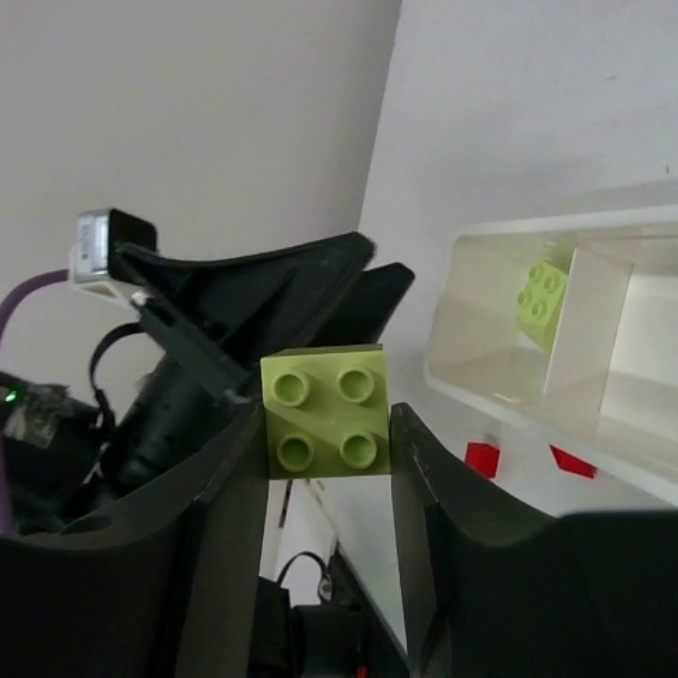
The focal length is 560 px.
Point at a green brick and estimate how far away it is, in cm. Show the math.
Pixel: (325, 394)
Edge pixels: (322, 349), (328, 476)
Size in pixels = √((328 − 322)² + (476 − 349)²) = 127 px
Physical size ≈ 3.2 cm
Depth = focal length × physical size / size in pixels = 560 × 3.2 / 127 = 14.1 cm
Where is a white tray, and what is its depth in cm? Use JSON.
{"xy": [667, 384], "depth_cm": 24.9}
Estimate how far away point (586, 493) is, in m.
0.289
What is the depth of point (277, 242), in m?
0.734
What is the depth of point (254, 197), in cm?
71.6
